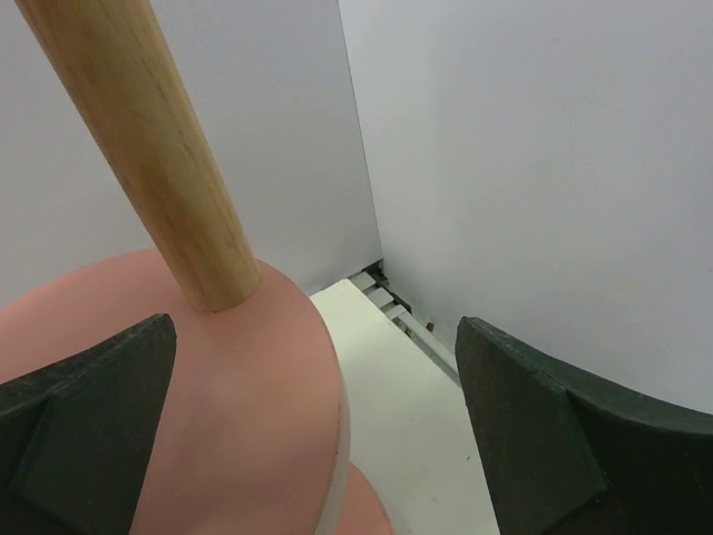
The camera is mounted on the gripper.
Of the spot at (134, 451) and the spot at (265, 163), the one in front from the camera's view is the spot at (134, 451).
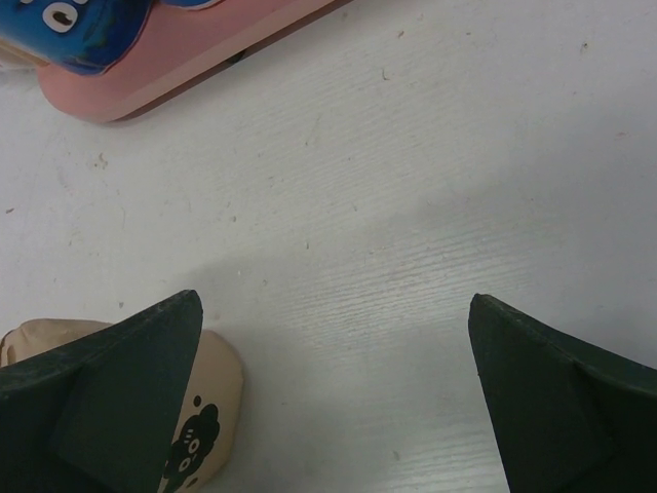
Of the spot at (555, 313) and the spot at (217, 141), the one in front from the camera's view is the spot at (555, 313).
